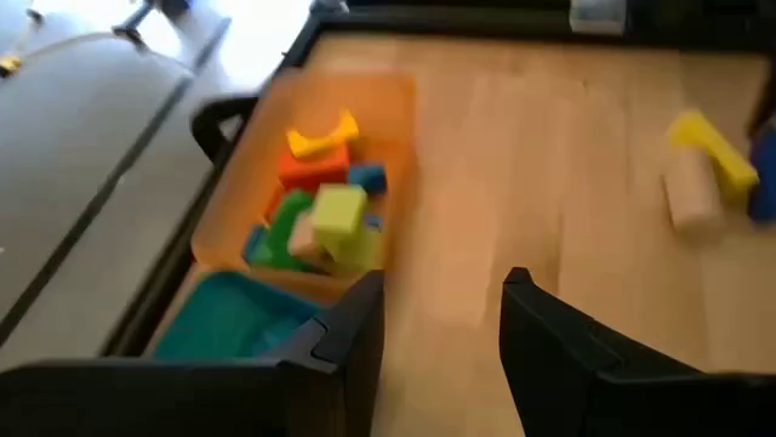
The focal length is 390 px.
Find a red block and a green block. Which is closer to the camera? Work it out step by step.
Red block: at (317, 170), depth ≈ 32.2 cm
Green block: at (341, 199), depth ≈ 23.7 cm
Depths: 23.7 < 32.2
Answer: green block
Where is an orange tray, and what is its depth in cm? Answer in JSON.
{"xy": [306, 98], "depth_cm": 35.9}
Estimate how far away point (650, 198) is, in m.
0.302
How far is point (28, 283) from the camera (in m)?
1.382
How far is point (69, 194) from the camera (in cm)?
158.2
